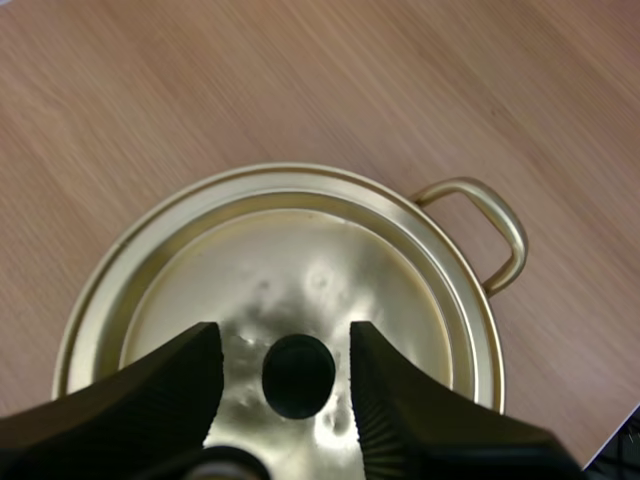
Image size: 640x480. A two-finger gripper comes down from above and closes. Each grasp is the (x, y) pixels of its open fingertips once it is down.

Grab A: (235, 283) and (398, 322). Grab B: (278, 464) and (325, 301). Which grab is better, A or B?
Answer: B

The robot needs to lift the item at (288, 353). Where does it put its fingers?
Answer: [[275, 311], [325, 444]]

